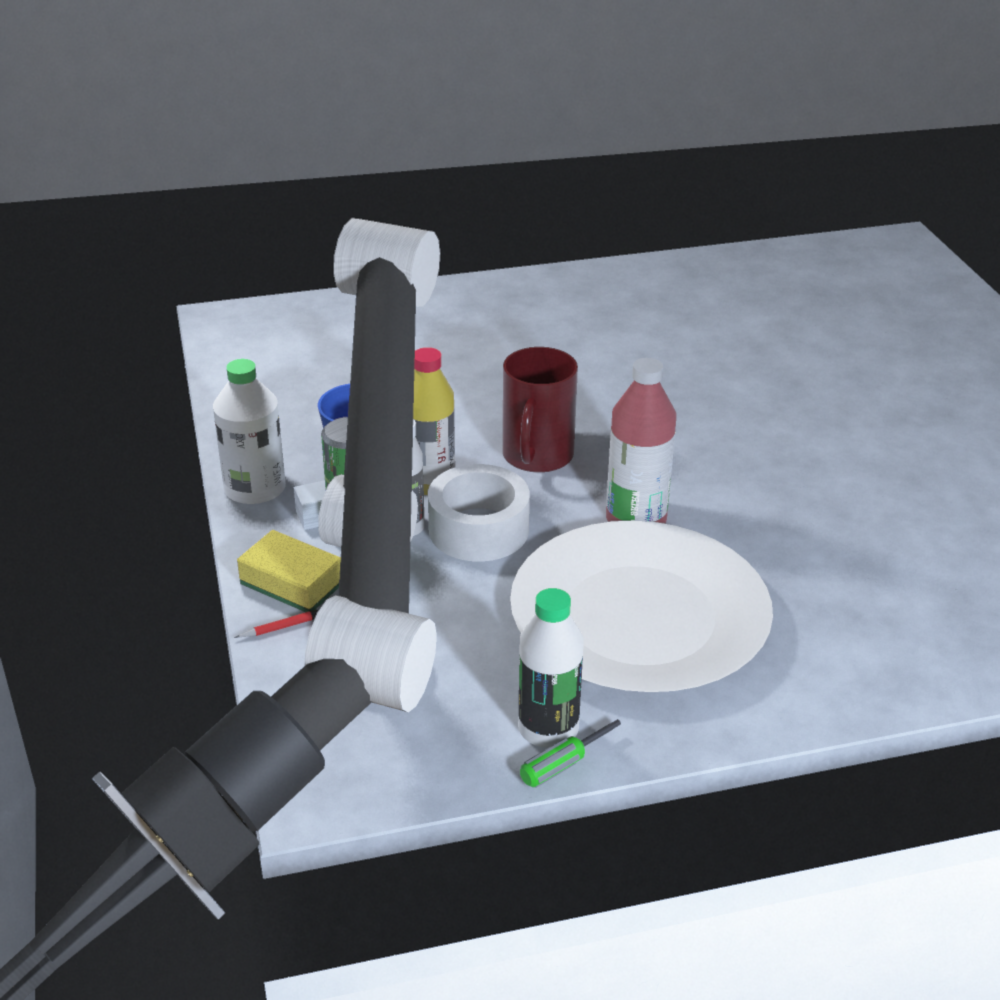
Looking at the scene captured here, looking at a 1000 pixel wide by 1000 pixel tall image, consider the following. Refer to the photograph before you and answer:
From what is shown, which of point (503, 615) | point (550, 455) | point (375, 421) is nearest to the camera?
point (375, 421)

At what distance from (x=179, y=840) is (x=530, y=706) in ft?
1.480

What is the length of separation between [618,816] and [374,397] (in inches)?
56.30

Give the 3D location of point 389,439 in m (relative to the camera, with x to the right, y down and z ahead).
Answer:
(-0.079, -0.043, 1.042)

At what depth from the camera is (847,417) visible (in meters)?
1.720

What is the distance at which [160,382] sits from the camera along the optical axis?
3377 millimetres

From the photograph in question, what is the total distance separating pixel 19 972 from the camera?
0.852 m

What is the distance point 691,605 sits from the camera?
1440 mm

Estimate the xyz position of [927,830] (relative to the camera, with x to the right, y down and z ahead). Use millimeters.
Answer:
(681, 527, 2321)

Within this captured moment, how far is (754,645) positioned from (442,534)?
0.340m

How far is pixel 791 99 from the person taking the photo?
4.449 meters

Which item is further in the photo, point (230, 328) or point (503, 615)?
point (230, 328)

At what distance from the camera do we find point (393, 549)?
0.984 meters

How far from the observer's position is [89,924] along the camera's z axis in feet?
2.869

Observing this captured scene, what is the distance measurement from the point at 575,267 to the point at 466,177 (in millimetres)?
2371

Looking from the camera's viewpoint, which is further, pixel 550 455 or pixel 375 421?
pixel 550 455

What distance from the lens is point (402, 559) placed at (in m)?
0.987
